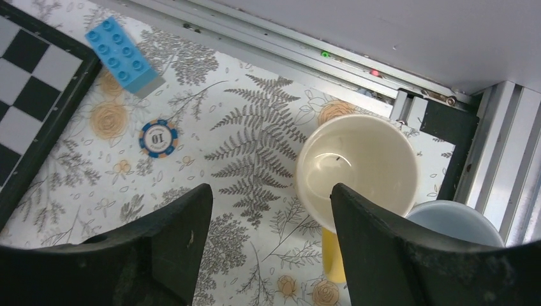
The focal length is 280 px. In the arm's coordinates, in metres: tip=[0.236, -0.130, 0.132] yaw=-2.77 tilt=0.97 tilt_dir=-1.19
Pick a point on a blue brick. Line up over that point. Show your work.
Blue brick: pixel (120, 57)
Where the gripper would land: (275, 186)
Error right in the picture ~ -0.140 m
Error up in the picture ~ 0.120 m
Picture right, in the arm's axes = (cos(yaw), sin(yaw)) = (cos(-2.77), sin(-2.77)) = (-0.932, -0.363)
Picture up, in the arm's axes = (-sin(yaw), cos(yaw)) = (0.363, -0.932)
Move = error right * picture right + error up * picture up = -0.140 * (-0.932, -0.363) + 0.120 * (0.363, -0.932) = (0.174, -0.061) m
New position = tip + move = (0.236, -0.130) + (0.174, -0.061) = (0.410, -0.191) m
Distance to move = sqrt(0.174**2 + (-0.061)**2) = 0.184 m
Already lined up (within 0.02 m)? 0.184 >= 0.02, so no
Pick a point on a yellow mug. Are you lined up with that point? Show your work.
Yellow mug: pixel (357, 159)
Where the gripper would land: (275, 186)
Error right in the picture ~ 0.074 m
Error up in the picture ~ 0.024 m
Picture right, in the arm's axes = (cos(yaw), sin(yaw)) = (cos(-2.77), sin(-2.77)) = (-0.932, -0.363)
Picture up, in the arm's axes = (-sin(yaw), cos(yaw)) = (0.363, -0.932)
Move = error right * picture right + error up * picture up = 0.074 * (-0.932, -0.363) + 0.024 * (0.363, -0.932) = (-0.060, -0.049) m
New position = tip + move = (0.236, -0.130) + (-0.060, -0.049) = (0.176, -0.179) m
Distance to move = sqrt((-0.060)**2 + (-0.049)**2) = 0.077 m
Lined up (within 0.02 m)? 0.077 >= 0.02, so no
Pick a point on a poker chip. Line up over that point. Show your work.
Poker chip: pixel (158, 136)
Where the gripper would land: (275, 186)
Error right in the picture ~ -0.119 m
Error up in the picture ~ 0.052 m
Picture right, in the arm's axes = (cos(yaw), sin(yaw)) = (cos(-2.77), sin(-2.77)) = (-0.932, -0.363)
Picture up, in the arm's axes = (-sin(yaw), cos(yaw)) = (0.363, -0.932)
Move = error right * picture right + error up * picture up = -0.119 * (-0.932, -0.363) + 0.052 * (0.363, -0.932) = (0.130, -0.005) m
New position = tip + move = (0.236, -0.130) + (0.130, -0.005) = (0.366, -0.135) m
Distance to move = sqrt(0.130**2 + (-0.005)**2) = 0.130 m
Already lined up (within 0.02 m)? 0.130 >= 0.02, so no
